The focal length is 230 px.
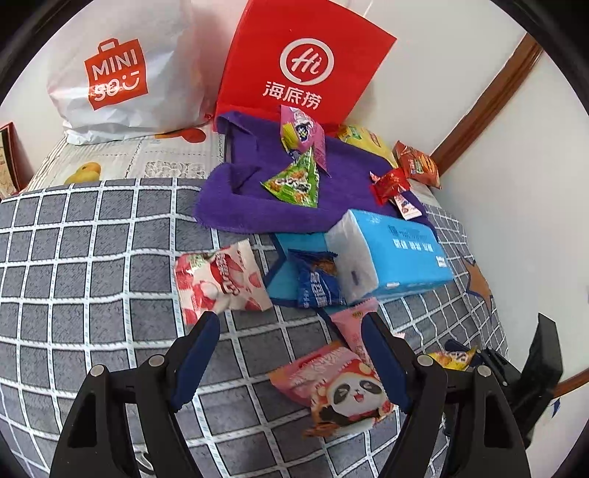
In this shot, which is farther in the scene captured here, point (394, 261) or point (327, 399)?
point (394, 261)

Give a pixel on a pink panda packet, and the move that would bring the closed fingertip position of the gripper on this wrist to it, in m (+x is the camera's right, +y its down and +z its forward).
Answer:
[338,389], offset (0.031, 0.050, -0.008)

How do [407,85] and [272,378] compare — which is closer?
[272,378]

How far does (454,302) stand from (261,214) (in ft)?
1.12

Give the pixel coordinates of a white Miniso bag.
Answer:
(118, 76)

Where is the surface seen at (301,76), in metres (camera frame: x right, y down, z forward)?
(0.019, -0.275, 0.266)

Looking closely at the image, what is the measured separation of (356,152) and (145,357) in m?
0.45

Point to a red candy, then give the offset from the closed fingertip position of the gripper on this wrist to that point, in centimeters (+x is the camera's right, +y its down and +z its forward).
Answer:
(390, 184), offset (16.8, -15.3, 20.5)

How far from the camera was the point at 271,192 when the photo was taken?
0.26 metres

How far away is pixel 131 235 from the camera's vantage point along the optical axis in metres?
0.17

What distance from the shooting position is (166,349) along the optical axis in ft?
0.46

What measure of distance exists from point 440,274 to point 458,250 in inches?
11.14

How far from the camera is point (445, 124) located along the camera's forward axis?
0.48m

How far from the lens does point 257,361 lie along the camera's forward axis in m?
0.16

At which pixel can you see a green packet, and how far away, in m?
(296,182), 0.251 m

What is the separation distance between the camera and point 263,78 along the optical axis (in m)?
0.26

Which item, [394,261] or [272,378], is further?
[394,261]

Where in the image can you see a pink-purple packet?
(302, 128)

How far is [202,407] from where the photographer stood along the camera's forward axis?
0.12 m

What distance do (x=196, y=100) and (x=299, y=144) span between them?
0.18 m

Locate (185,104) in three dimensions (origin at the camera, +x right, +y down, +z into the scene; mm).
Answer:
(-152, -220, 252)

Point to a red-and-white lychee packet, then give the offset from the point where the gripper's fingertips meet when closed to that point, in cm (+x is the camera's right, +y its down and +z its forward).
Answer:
(221, 281), offset (-5.1, -1.5, 3.2)

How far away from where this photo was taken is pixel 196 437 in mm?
108
